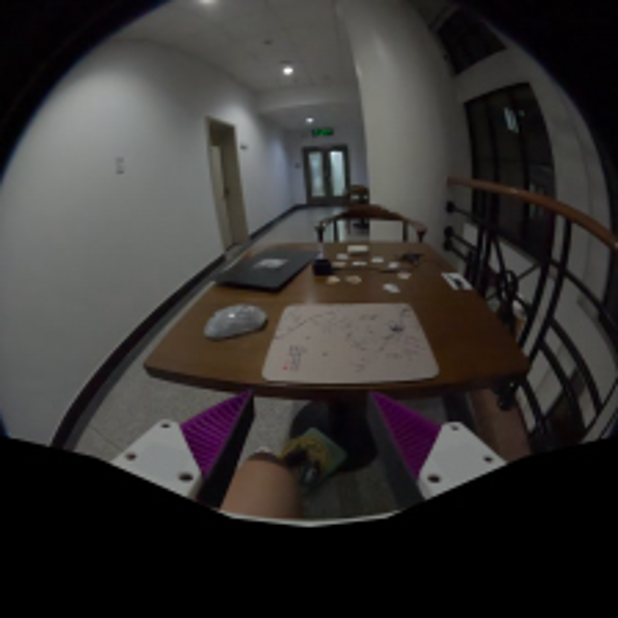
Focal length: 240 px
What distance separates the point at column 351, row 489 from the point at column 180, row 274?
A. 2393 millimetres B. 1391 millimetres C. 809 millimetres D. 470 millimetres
A
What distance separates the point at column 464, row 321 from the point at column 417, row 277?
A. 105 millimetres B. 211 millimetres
B
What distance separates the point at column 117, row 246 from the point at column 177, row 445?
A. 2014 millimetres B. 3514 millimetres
A
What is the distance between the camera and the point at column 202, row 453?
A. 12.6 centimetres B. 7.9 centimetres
B
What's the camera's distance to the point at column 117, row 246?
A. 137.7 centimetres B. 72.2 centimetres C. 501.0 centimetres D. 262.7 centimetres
A
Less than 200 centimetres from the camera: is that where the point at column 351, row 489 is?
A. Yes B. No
A
